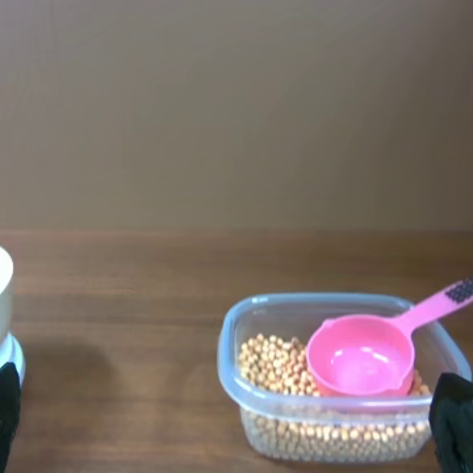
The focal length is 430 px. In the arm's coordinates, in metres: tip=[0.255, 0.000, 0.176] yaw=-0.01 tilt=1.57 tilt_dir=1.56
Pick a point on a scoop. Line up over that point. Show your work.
Scoop: at (360, 348)
Spot straight below the gripper: below the image
Gap right in the image ≈ 0.103 m
Gap up in the image ≈ 0.192 m
Image right, in the arm's axes = (cos(yaw), sin(yaw)) = (cos(-0.01), sin(-0.01)) = (1.000, -0.010)
Image up, in the arm's axes = (-sin(yaw), cos(yaw)) = (0.010, 1.000)
Move = gap right × image right + gap up × image up = 0.103 × (1.000, -0.010) + 0.192 × (0.010, 1.000) = (0.105, 0.191) m
New position = tip + move = (0.255, 0.000) + (0.105, 0.191) = (0.360, 0.191) m
Distance to move = √(0.105² + 0.191²) = 0.218 m
Lined up before the move (within 0.02 m)? 0.218 ≥ 0.02, so no
